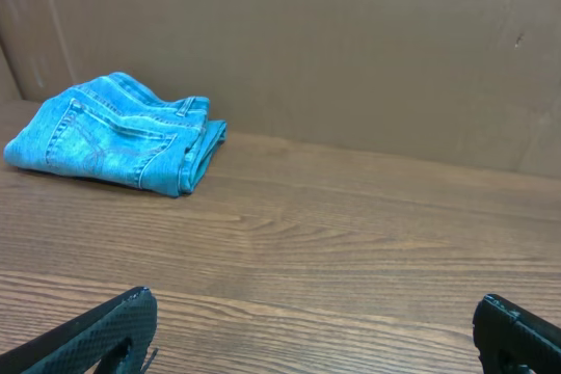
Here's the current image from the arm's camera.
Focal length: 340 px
For the fingers to line up with the light-blue garment at pixel (107, 134), the hand should shift 27 cm left.
Along the tool axis, the light-blue garment at pixel (107, 134) sits beyond the tool tip by 35 cm.
